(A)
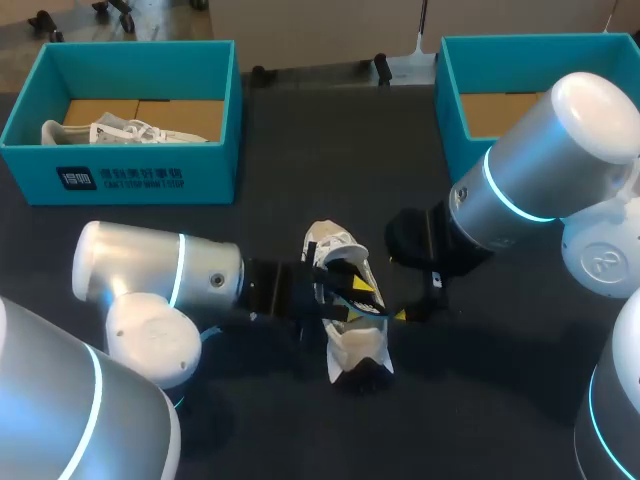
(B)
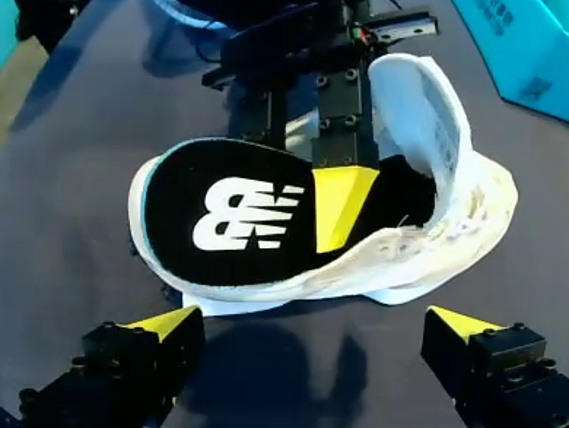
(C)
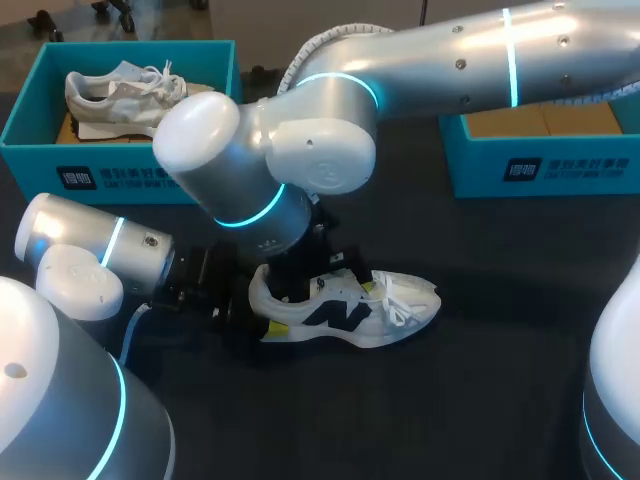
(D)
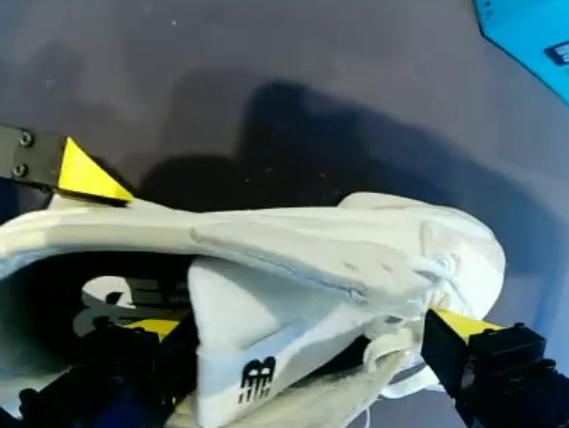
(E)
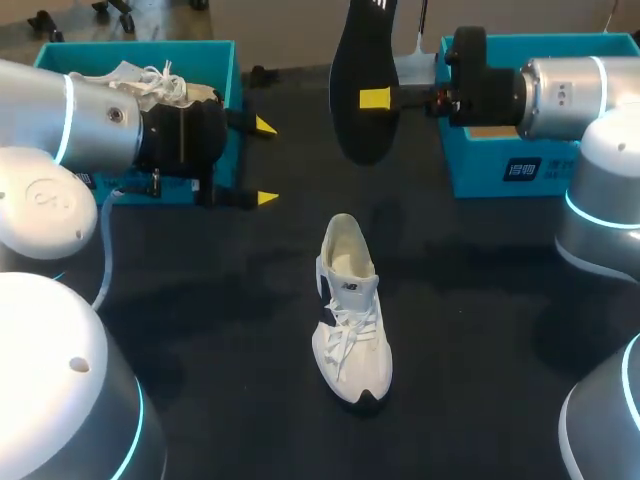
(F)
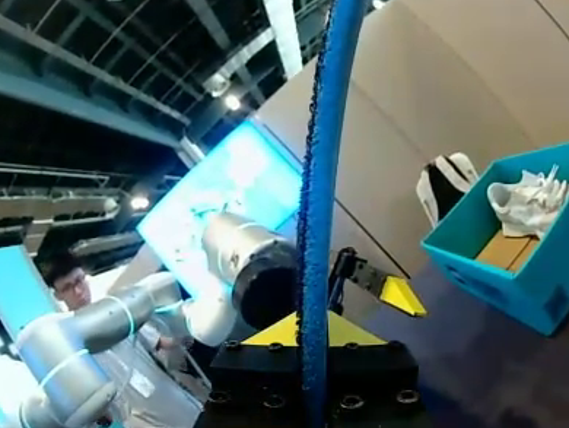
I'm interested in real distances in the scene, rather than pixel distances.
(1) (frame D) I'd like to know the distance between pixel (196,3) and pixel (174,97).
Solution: 0.07 m.
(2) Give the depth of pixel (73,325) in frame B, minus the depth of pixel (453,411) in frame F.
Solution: -0.15 m.
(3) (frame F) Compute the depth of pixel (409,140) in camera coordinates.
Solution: 1.92 m.
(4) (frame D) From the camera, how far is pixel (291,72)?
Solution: 0.17 m.
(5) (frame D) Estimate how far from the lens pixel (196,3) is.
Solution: 0.15 m.
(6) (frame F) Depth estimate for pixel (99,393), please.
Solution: 0.36 m.
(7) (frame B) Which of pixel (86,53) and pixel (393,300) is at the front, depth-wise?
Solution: Pixel (393,300).
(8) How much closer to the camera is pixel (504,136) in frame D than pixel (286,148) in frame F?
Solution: 1.79 m.
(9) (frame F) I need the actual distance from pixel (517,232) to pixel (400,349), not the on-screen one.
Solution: 0.65 m.
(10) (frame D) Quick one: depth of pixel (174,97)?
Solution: 0.15 m.
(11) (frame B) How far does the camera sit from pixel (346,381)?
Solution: 0.20 m.
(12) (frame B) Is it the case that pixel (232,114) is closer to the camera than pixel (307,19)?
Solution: No.
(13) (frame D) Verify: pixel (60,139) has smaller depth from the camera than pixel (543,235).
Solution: Yes.
